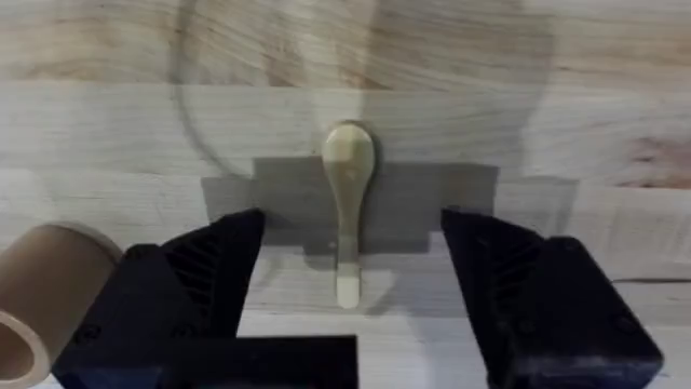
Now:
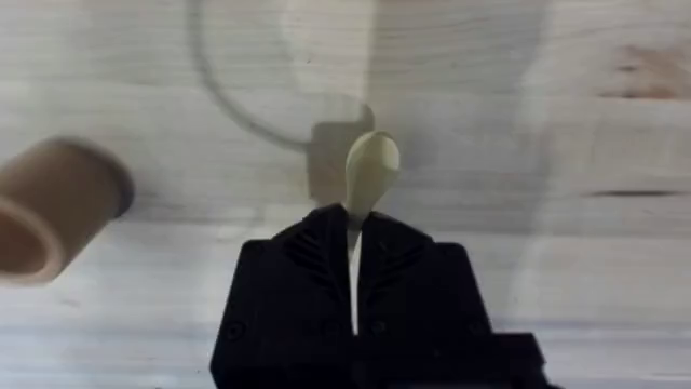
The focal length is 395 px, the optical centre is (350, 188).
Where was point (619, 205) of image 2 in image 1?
[640, 292]
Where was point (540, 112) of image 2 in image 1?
[554, 201]
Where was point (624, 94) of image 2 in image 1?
[641, 184]
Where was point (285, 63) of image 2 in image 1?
[289, 153]
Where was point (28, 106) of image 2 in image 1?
[25, 193]
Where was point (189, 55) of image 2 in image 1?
[191, 146]
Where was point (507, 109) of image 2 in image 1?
[520, 198]
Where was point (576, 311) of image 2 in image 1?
out of view
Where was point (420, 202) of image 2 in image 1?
[429, 288]
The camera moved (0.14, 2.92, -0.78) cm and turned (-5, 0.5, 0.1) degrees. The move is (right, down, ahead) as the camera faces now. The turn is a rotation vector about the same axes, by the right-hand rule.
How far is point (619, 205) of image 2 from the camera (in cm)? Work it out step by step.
Match in image 1: (640, 292)
Lens distortion: small
Without the rotation = (640, 292) rotated by (5, -0.5, -0.1) degrees = (630, 255)
Parallax in y = 255 - 205 = 50 px
Pixels from centre = 255 - 188 = 67 px
Depth = (focal length * move down - pixels from centre * move ahead) / parallax = (395 * 2.92 - 67 * (-0.78)) / 50 = (1153.4 - (-52.26)) / 50 = 1205.66 / 50 = 24.1 cm
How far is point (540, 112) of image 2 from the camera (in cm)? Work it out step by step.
Match in image 1: (554, 201)
Lens distortion: small
Without the rotation = (554, 201) rotated by (5, -0.5, -0.1) degrees = (550, 166)
Parallax in y = 166 - 112 = 54 px
Pixels from centre = 166 - 188 = -22 px
Depth = (focal length * move down - pixels from centre * move ahead) / parallax = (395 * 2.92 - (-22) * (-0.78)) / 54 = (1153.4 - 17.16) / 54 = 1136.24 / 54 = 21.0 cm
